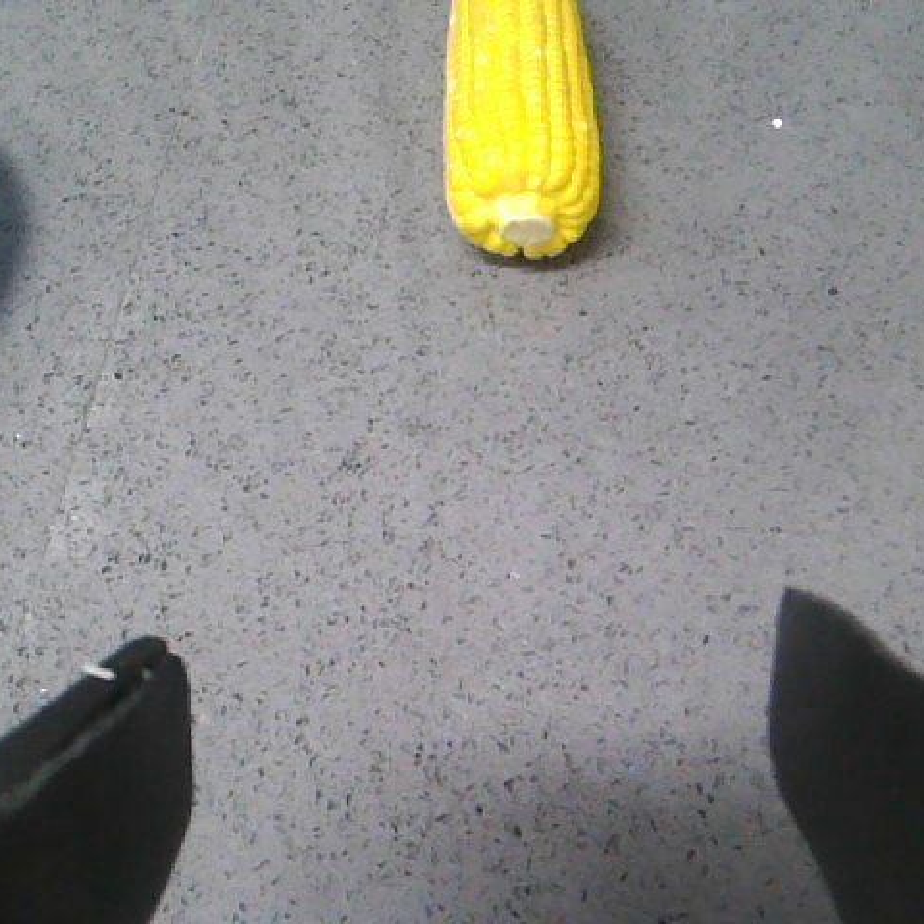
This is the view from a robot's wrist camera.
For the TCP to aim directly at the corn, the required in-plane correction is 1.2 centimetres to the right and 4.9 centimetres up.
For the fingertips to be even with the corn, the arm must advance 20.7 centimetres.
